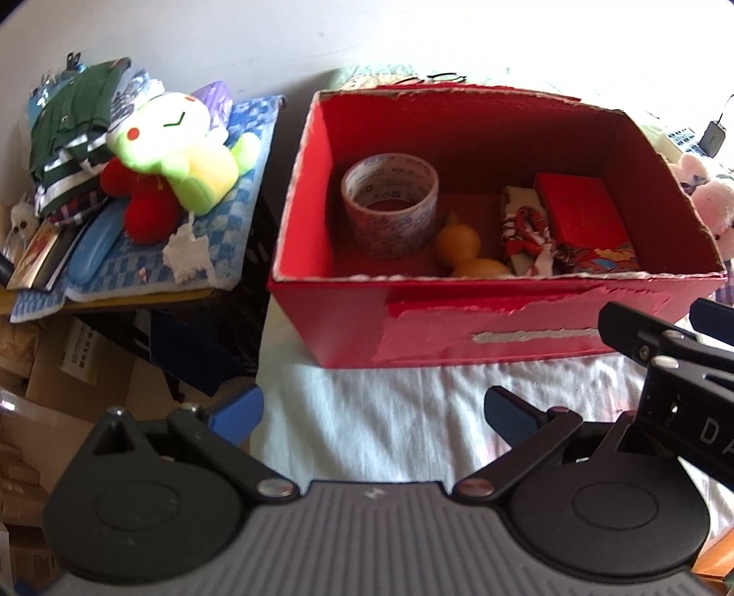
**Question:** Camera-to-spot at pixel (529, 292) range?
A. 6 inches
B. 3 inches
**Answer:** A

**Question:** Estimate the camera's range to the spot at pixel (598, 290).
A. 6 inches
B. 10 inches
**Answer:** A

**Question:** What's the depth of the spot at pixel (111, 214) in this frame?
A. 15 inches
B. 5 inches
C. 9 inches
**Answer:** A

**Question:** What distance separates the spot at pixel (390, 53) from the camera?
A. 12 inches
B. 20 inches
**Answer:** B

**Question:** Are the camera and the spot at pixel (557, 162) less than 5.3 inches apart?
A. Yes
B. No
**Answer:** B

